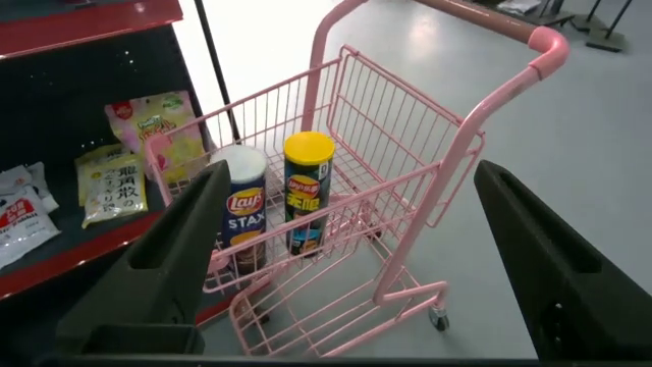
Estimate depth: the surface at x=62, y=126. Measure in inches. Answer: about 31.6 in
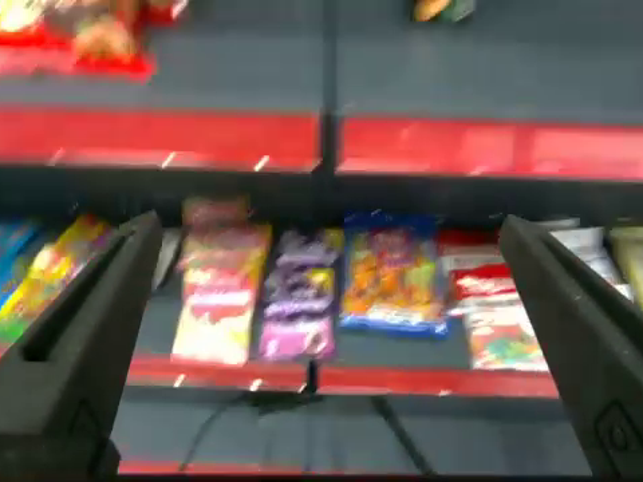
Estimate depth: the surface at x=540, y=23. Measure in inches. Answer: about 18.9 in
